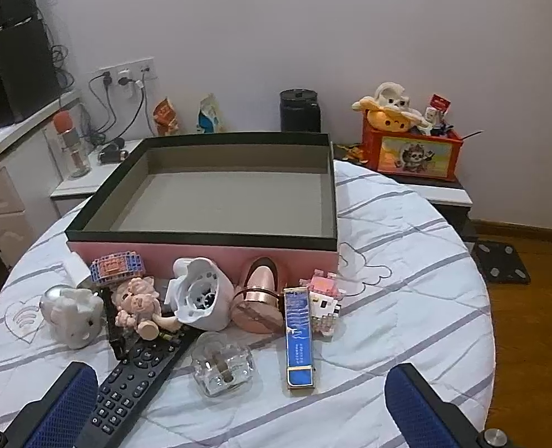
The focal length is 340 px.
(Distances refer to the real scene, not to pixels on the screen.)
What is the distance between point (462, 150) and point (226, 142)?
3.860 feet

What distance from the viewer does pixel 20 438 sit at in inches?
2.06

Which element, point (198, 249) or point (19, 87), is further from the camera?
point (19, 87)

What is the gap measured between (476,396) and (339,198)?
0.953ft

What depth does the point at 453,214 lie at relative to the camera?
1040 millimetres

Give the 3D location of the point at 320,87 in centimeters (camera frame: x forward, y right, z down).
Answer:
(119.5, 17.2, -50.7)

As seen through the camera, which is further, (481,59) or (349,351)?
(481,59)

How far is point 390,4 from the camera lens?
3.207 ft

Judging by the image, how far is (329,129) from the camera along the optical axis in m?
1.294

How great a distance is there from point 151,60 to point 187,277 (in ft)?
3.862

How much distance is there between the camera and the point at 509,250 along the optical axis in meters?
1.386

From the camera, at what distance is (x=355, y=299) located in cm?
30.8

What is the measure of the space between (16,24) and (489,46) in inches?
67.86

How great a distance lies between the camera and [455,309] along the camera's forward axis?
0.952 ft

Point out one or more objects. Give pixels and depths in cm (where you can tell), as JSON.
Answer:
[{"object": "doll", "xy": [138, 305], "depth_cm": 24.6}, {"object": "clear glass bottle", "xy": [221, 369]}, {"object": "black remote", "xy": [129, 394], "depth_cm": 22.0}, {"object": "striped white cloth", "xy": [246, 444], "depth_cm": 20.0}, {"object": "toy box", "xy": [410, 150], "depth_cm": 106.0}]

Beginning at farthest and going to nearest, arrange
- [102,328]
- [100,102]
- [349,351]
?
[100,102]
[102,328]
[349,351]

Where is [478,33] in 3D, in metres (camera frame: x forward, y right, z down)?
(0.976, 0.770, -0.735)

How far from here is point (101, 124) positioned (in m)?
1.301
